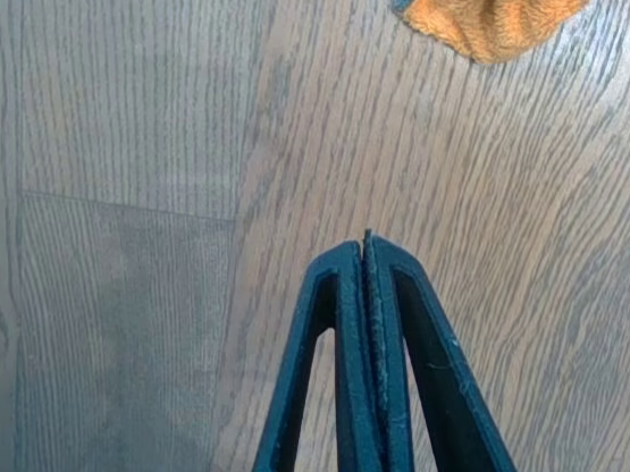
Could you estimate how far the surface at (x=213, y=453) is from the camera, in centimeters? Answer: 47.9 centimeters from the camera.
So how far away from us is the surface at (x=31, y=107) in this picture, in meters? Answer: Roughly 0.414 meters from the viewpoint.
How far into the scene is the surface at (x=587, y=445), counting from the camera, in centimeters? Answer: The surface at (x=587, y=445) sits about 47.4 centimeters away.
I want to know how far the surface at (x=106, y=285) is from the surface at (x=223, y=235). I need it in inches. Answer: Around 3.2 inches, point to point.
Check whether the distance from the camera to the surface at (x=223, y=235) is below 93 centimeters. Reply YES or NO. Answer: YES
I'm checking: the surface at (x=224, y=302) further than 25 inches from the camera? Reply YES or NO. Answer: NO
